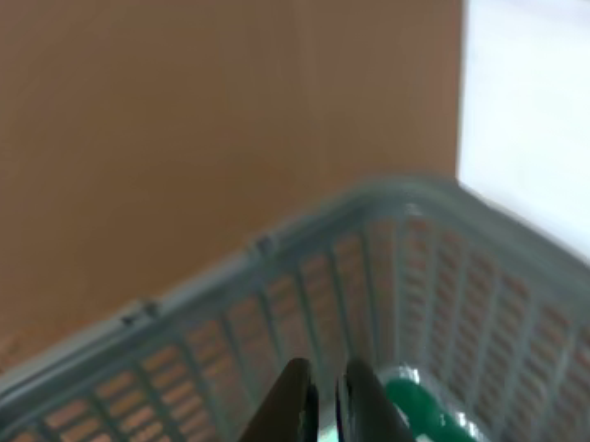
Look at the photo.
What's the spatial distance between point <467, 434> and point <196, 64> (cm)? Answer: 44.3 cm
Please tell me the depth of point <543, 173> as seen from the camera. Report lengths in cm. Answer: 63.4 cm
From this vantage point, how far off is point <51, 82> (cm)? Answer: 41.6 cm
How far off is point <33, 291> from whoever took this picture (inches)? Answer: 19.7 in
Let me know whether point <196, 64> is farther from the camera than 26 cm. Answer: yes
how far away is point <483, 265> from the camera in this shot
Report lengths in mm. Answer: 430 mm
